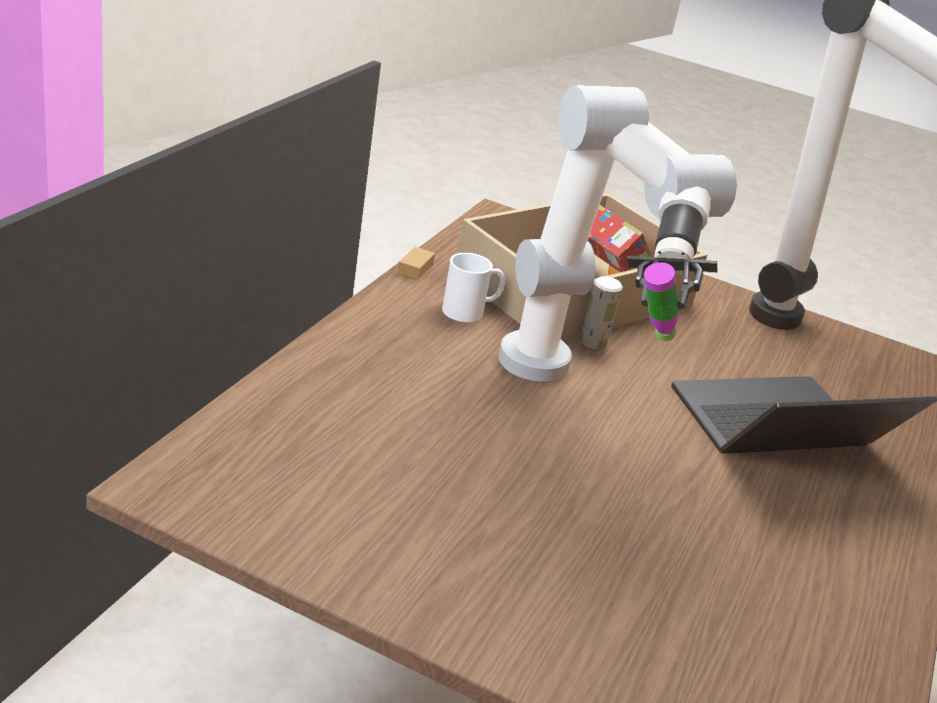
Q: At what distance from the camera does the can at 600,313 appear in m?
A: 2.07
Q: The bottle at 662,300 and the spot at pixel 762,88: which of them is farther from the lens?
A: spot at pixel 762,88
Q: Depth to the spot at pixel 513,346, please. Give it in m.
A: 2.01
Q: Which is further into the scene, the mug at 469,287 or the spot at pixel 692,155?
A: mug at 469,287
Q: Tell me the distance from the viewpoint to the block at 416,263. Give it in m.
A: 2.24
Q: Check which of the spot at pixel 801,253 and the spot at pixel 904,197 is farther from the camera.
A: spot at pixel 904,197
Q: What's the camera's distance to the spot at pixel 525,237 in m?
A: 2.36
